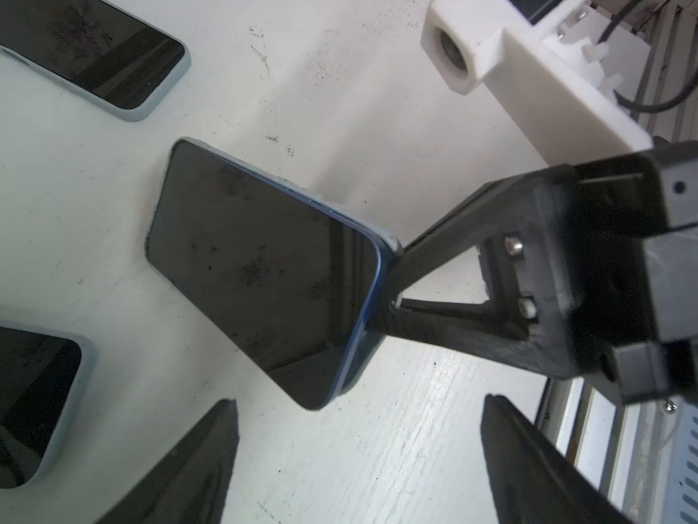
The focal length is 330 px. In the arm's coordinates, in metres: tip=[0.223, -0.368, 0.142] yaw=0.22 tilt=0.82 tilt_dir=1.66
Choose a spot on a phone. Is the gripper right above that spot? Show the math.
Phone: pixel (43, 20)
Where the gripper would land: (332, 383)
Offset right in the picture ≈ -0.224 m
Offset up in the picture ≈ 0.241 m
Picture right, in the arm's axes = (cos(yaw), sin(yaw)) = (cos(0.22), sin(0.22)) = (0.976, 0.218)
Picture up, in the arm's axes = (-sin(yaw), cos(yaw)) = (-0.218, 0.976)
Move = offset right × picture right + offset up × picture up = -0.224 × (0.976, 0.218) + 0.241 × (-0.218, 0.976) = (-0.271, 0.186) m
Goal = tip + move = (0.223, -0.368) + (-0.271, 0.186) = (-0.048, -0.182) m
Distance to move = √((-0.271)² + 0.186²) = 0.329 m
Lined up (within 0.02 m)? 0.329 ≥ 0.02, so no
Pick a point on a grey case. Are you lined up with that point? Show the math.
Grey case: pixel (136, 113)
Where the gripper would land: (332, 383)
Offset right in the picture ≈ -0.148 m
Offset up in the picture ≈ 0.176 m
Picture right, in the arm's axes = (cos(yaw), sin(yaw)) = (cos(0.22), sin(0.22)) = (0.976, 0.218)
Picture up, in the arm's axes = (-sin(yaw), cos(yaw)) = (-0.218, 0.976)
Move = offset right × picture right + offset up × picture up = -0.148 × (0.976, 0.218) + 0.176 × (-0.218, 0.976) = (-0.183, 0.140) m
Goal = tip + move = (0.223, -0.368) + (-0.183, 0.140) = (0.040, -0.228) m
Distance to move = √((-0.183)² + 0.140²) = 0.230 m
Lined up (within 0.02 m)? 0.230 ≥ 0.02, so no
